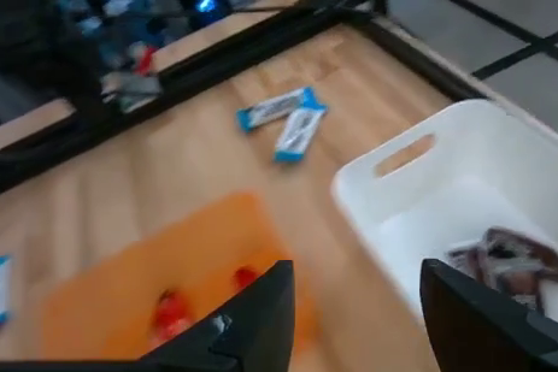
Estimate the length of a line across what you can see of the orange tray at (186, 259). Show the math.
Actual span ≈ 18.5 cm
Edges: (40, 354), (270, 225)
Span in pixels = √((270 − 40)² + (354 − 225)²) = 264 px
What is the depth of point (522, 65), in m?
1.719
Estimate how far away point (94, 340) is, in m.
0.324
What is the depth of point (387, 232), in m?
0.335
